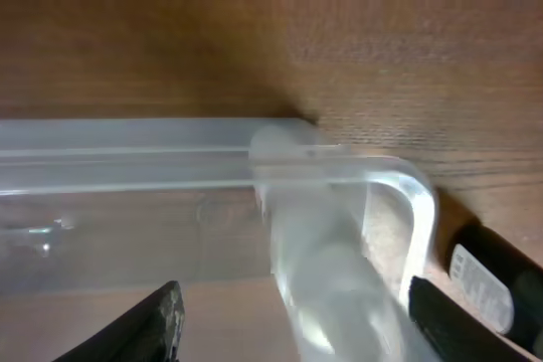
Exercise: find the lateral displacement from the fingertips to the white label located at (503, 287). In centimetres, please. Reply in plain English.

The lateral move that lines the hand up with the white label located at (503, 287) is 13.0 centimetres to the right.

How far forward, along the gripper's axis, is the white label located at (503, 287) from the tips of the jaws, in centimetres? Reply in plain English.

Ignoring sideways offset, the white label located at (503, 287) is ahead of the fingertips along the tool axis by 7.7 centimetres.

